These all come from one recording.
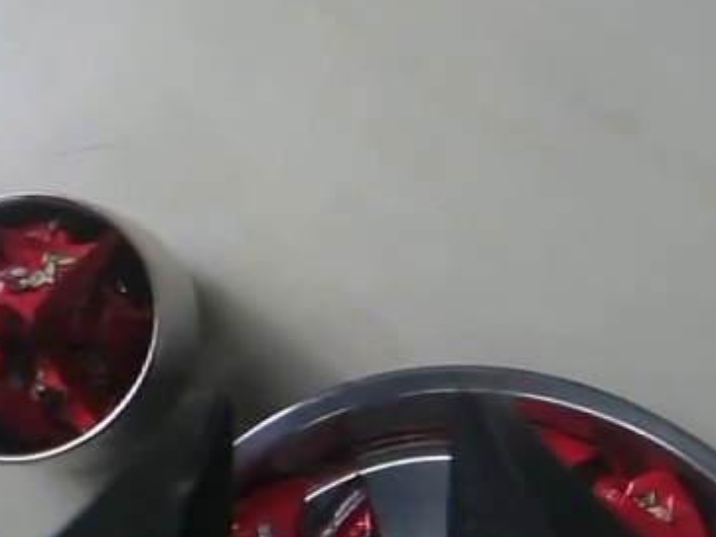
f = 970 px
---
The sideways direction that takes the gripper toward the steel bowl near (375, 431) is right.
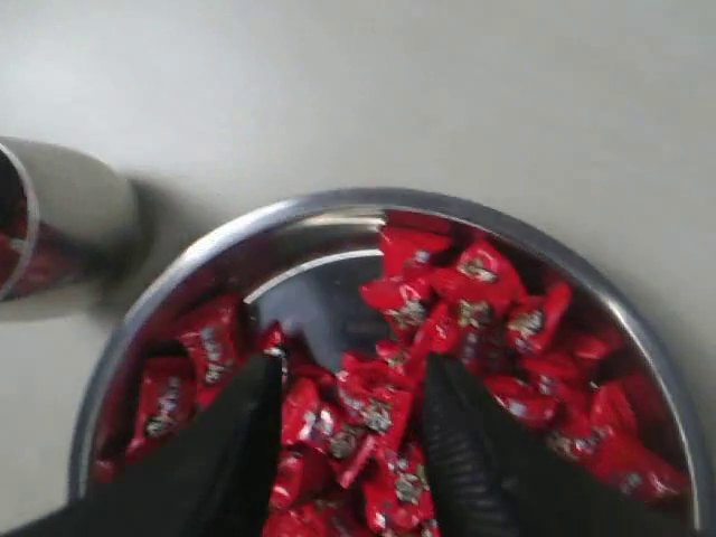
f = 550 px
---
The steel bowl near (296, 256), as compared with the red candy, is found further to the right in the image.
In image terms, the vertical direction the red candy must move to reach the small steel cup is up.
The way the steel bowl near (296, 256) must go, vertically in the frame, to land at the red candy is down.
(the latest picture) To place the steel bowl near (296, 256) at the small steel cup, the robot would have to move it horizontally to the left in the image.
